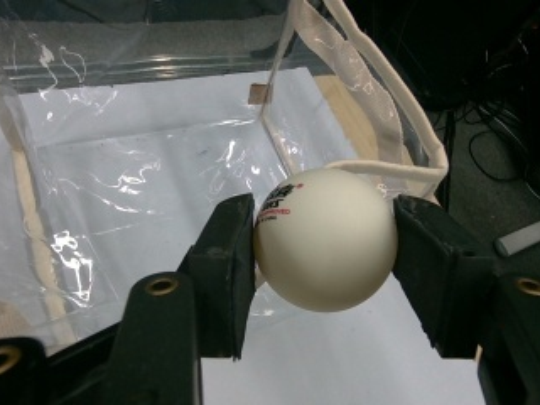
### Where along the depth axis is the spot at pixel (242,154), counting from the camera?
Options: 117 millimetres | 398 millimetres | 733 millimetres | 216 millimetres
398 millimetres

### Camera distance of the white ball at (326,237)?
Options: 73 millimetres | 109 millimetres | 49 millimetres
73 millimetres

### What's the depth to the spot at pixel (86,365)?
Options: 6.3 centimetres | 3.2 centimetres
6.3 centimetres

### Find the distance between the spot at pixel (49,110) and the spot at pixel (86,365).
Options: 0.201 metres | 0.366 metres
0.366 metres

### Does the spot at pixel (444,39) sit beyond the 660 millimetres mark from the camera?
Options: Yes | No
Yes

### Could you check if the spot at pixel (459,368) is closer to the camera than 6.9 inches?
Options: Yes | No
No

